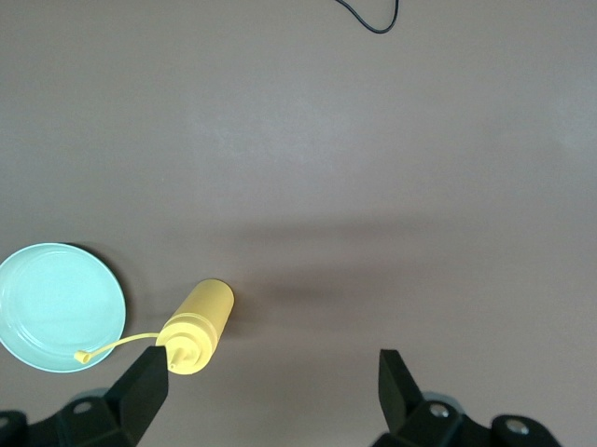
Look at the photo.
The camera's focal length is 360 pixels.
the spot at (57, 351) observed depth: 0.547 m
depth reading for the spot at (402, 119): 0.514 m
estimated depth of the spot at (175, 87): 0.504 m
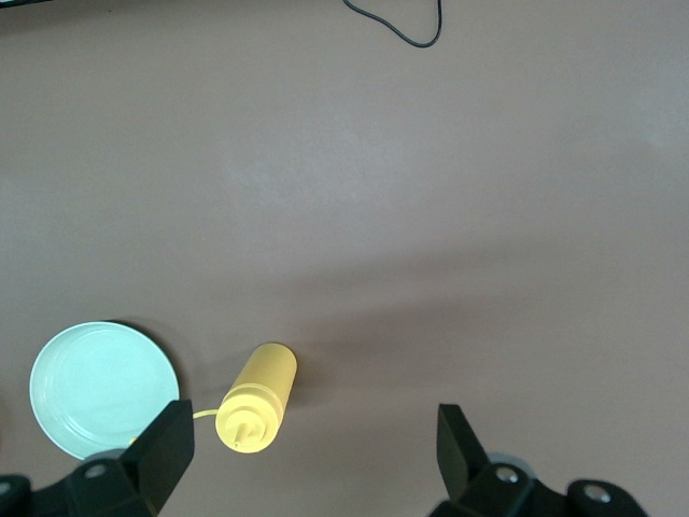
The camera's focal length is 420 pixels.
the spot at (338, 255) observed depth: 0.545 m
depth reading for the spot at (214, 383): 0.569 m
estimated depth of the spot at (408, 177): 0.532 m
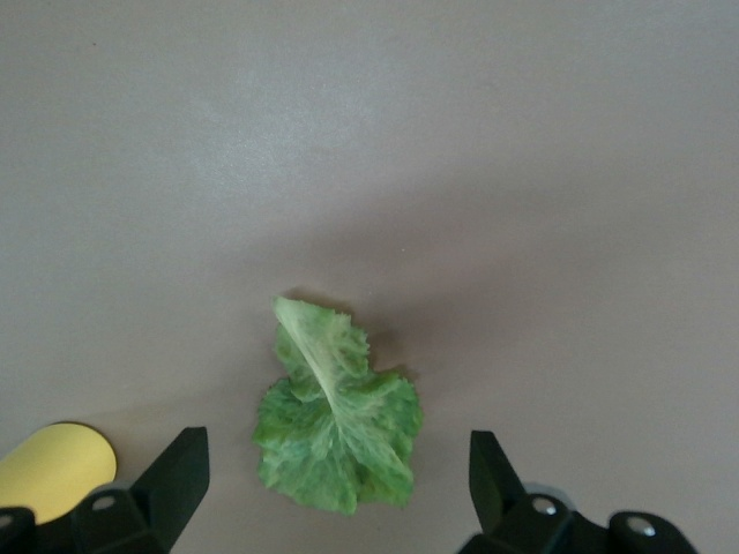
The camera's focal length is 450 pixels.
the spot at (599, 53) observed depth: 0.271 m
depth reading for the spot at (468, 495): 0.341 m
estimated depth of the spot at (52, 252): 0.284 m
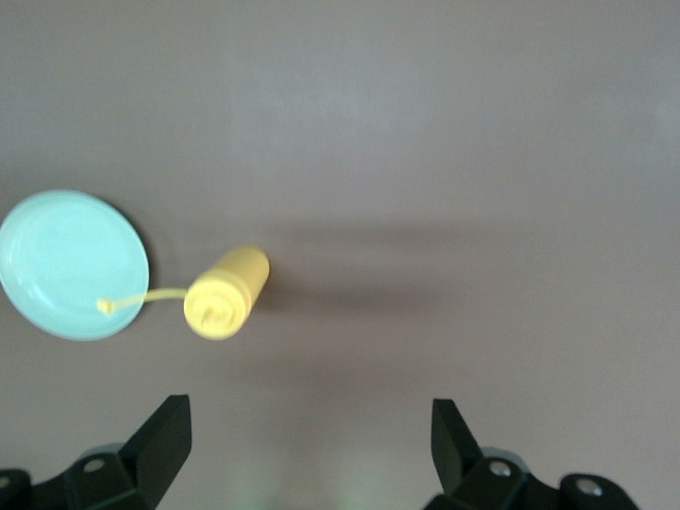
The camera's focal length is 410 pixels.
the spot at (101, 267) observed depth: 0.557 m
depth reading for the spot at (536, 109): 0.514 m
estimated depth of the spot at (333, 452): 0.637 m
